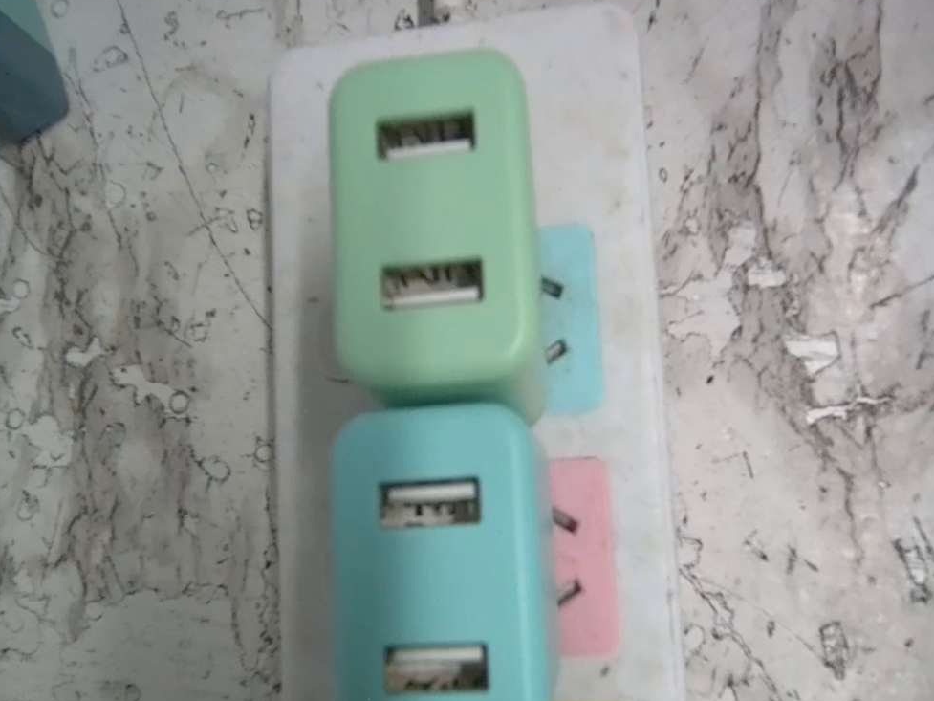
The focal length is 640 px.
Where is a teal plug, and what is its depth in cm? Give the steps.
Pixel: (442, 528)
Edges: (333, 594), (554, 583)
Size in pixels = √((554 - 333)² + (594 - 583)²) = 221 px
True size ≈ 2.7 cm
Distance from the camera = focal length · true size / size in pixels = 640 · 2.7 / 221 = 7.8 cm
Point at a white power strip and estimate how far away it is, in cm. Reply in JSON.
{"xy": [570, 50], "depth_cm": 12.7}
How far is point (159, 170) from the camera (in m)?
0.171
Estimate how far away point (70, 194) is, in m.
0.174
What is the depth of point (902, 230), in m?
0.145
